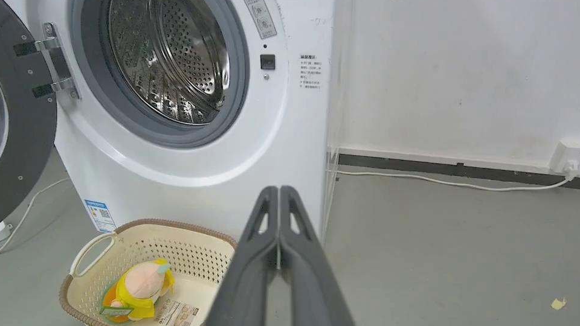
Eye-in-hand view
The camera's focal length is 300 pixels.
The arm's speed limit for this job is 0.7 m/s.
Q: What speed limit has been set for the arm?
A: 0.7 m/s
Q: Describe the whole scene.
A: A white front-loading washing machine stands on a grey floor with its round door swung open. A beige basket with a colourful soft item inside sits in front of it, and dark gripper fingers reach in from the bottom of the view. A white cable runs along the base of the pale wall to the right.
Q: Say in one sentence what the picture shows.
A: The picture shows a gripper in front of an open white washing machine, with a beige basket on the floor beside it.
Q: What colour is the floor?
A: Grey
Q: Tell me how far into the scene the spot at [275, 110] sits, measured from the camera. Report lengths in centimetres. No need to be exact. Answer in a sentence.
A: The camera is 49 centimeters from the spot at [275, 110].
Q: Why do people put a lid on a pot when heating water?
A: A lid keeps the heat in, so the water boils sooner.
